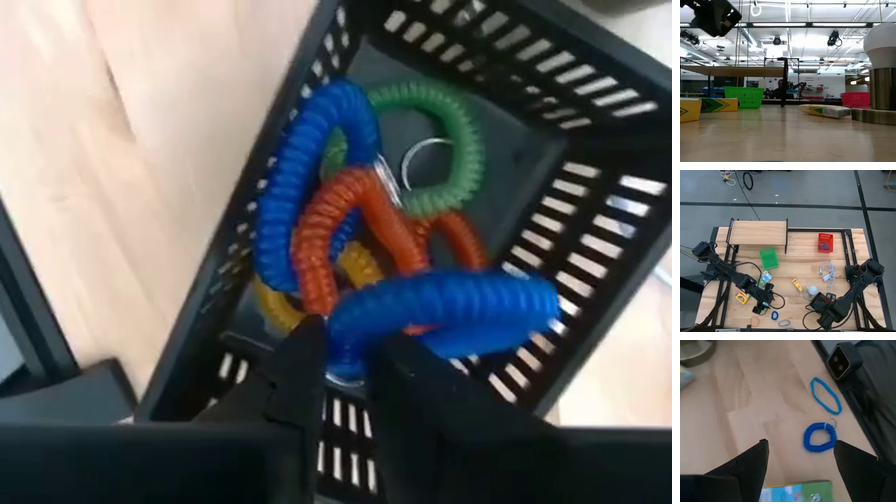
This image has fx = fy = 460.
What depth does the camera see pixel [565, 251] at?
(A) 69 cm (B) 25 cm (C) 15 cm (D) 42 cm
C

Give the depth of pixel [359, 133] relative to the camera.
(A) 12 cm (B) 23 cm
A

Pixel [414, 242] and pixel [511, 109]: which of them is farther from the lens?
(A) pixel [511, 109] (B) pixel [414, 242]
A

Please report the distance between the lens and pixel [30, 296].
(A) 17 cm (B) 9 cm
A

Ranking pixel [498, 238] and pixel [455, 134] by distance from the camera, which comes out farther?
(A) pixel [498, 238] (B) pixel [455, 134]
A

